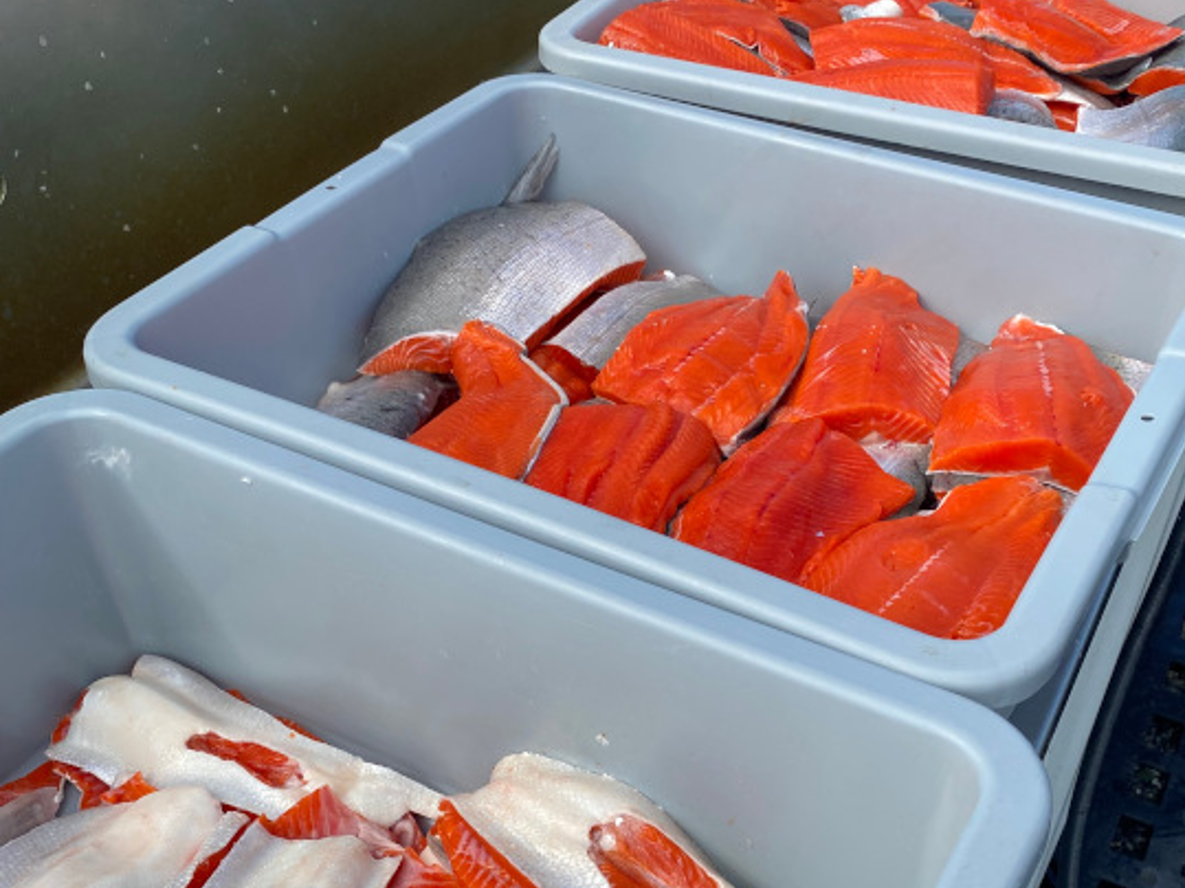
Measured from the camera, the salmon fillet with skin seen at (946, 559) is 805 millimeters away.
